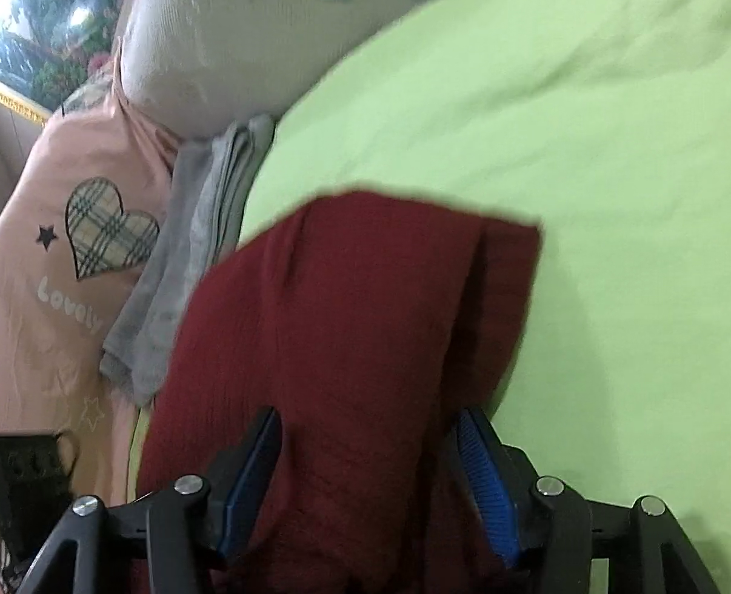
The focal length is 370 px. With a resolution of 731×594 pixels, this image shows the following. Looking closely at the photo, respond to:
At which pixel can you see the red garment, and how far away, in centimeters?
(360, 342), 14.0 centimeters

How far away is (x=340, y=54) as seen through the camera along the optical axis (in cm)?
41.6

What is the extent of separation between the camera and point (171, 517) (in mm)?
60

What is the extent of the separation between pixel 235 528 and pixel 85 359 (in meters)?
0.647

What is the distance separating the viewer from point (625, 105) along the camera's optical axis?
14.6cm

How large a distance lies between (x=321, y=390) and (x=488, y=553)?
88 millimetres

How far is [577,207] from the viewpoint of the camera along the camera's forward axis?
6.01 inches

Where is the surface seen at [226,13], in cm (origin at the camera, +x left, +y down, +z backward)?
(18.5, -38.5, -37.1)

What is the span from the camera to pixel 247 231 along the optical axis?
478mm

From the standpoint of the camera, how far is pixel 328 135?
377 mm

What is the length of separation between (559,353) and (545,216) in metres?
0.070

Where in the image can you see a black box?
[20,474]

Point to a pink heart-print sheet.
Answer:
(39, 294)

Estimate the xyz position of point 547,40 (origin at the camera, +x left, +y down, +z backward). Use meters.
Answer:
(-0.122, -0.177, -0.189)

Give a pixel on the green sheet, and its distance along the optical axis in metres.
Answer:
(644, 220), 0.124 metres

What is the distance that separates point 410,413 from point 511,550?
0.222 feet

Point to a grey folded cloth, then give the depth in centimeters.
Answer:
(190, 256), 51.8 centimeters

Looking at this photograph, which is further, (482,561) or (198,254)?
(198,254)

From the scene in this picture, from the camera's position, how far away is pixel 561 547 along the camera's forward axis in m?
0.052

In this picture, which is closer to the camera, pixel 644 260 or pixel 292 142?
pixel 644 260

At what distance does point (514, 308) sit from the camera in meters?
0.152

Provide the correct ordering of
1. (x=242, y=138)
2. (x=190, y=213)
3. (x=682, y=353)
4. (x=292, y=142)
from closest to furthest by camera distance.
(x=682, y=353) < (x=292, y=142) < (x=242, y=138) < (x=190, y=213)
